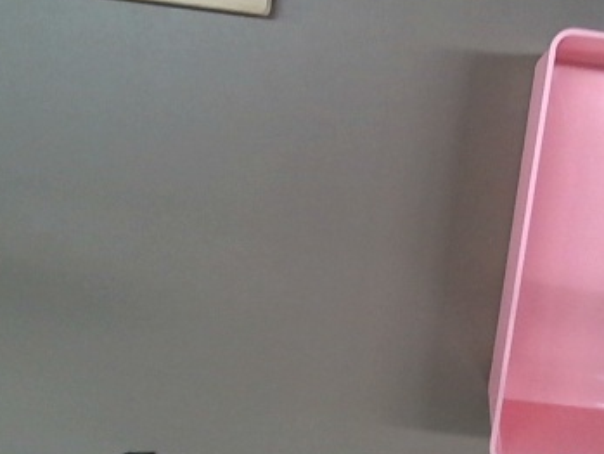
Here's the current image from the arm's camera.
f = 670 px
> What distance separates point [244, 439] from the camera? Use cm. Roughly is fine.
That's 62 cm.
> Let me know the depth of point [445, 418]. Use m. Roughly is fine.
About 0.59 m.
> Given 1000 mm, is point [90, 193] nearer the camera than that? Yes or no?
Yes
